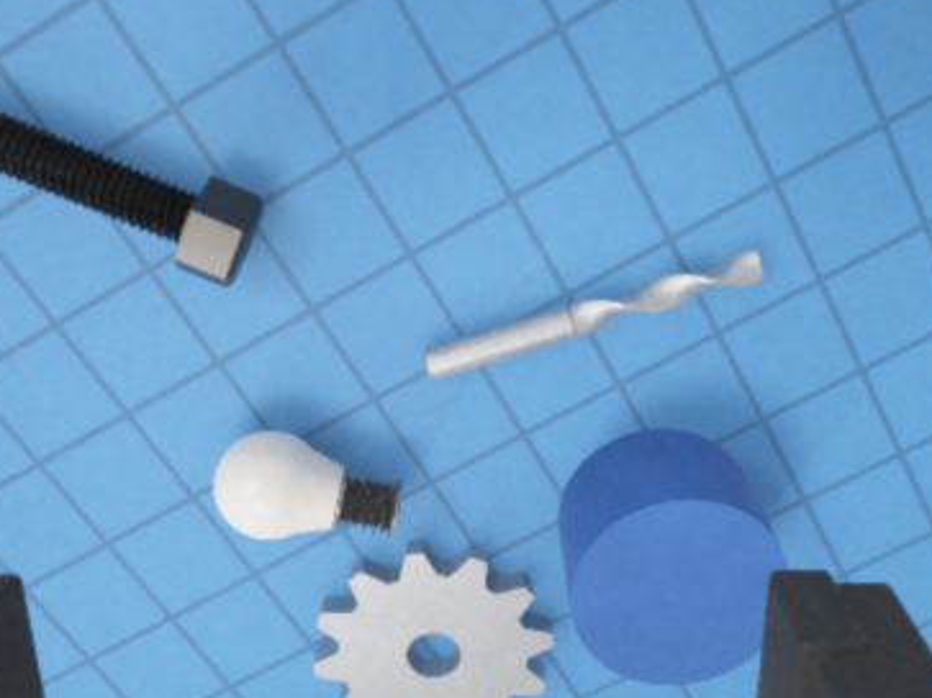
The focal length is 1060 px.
Query: fingertips—the bolt near (103, 186) distance?
1. 26.1 cm 2. 12.7 cm
Result: 2.
Query: Give the horizontal offset in the image from the fingertips to the cylinder near (666, 558).
1. right by 4.7 cm 2. left by 4.7 cm
Result: 1.
Query: How far away from the fingertips is the drill bit near (584, 316)?
1. 11.7 cm 2. 21.2 cm
Result: 1.
